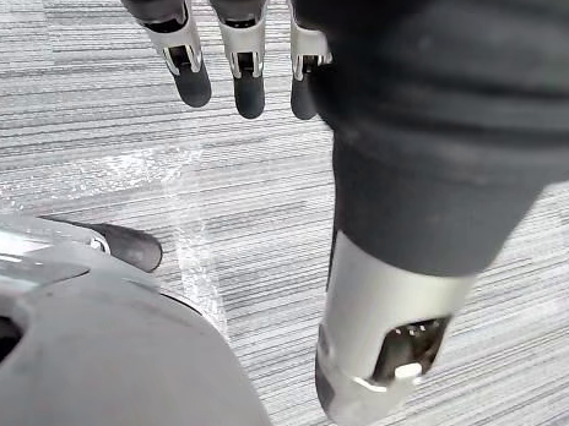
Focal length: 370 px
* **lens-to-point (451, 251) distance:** 62 mm
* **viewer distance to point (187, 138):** 565 mm
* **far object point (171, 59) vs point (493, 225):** point (171, 59)
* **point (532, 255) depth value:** 762 mm
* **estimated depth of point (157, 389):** 129 mm
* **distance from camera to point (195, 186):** 571 mm
